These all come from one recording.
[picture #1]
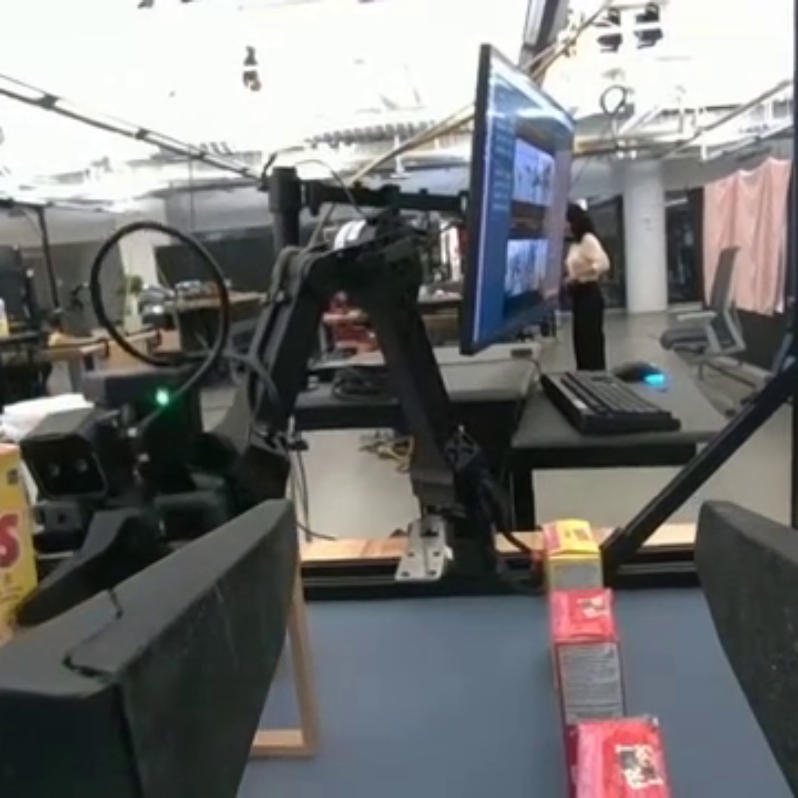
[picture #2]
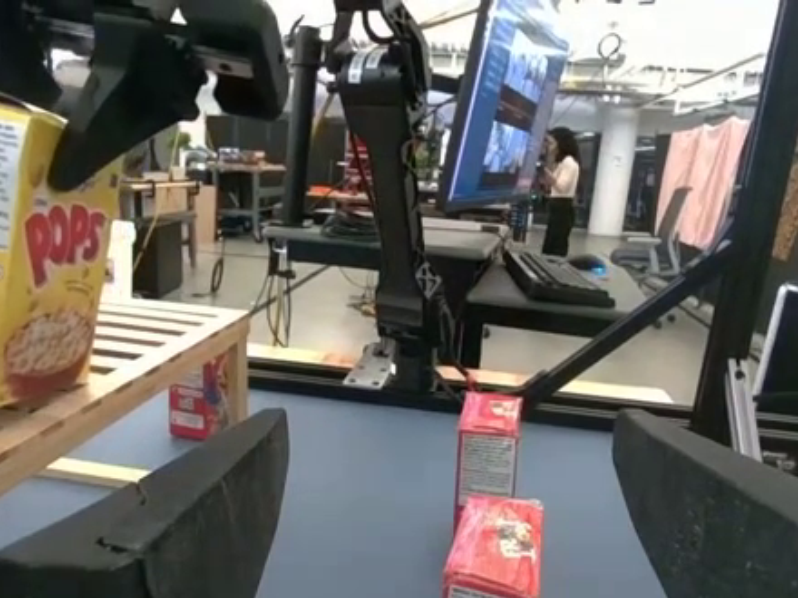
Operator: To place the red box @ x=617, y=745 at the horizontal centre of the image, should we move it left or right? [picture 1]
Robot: left
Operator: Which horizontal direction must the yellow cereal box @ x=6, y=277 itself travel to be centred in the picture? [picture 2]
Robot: right
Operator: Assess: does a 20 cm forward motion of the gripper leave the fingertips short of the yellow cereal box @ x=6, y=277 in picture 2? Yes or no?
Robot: no
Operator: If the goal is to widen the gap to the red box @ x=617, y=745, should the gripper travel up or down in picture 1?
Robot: up
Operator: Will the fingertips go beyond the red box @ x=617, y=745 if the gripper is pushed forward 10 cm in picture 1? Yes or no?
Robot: no
